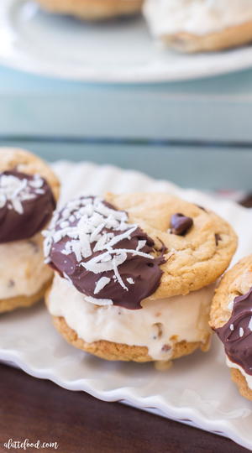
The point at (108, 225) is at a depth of 43.2cm.
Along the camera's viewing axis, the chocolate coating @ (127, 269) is 41.7cm out.
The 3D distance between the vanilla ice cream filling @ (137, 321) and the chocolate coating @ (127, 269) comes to 2.6cm.
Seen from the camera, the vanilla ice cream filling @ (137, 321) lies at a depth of 42.9cm.
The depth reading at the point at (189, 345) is 43.8cm.
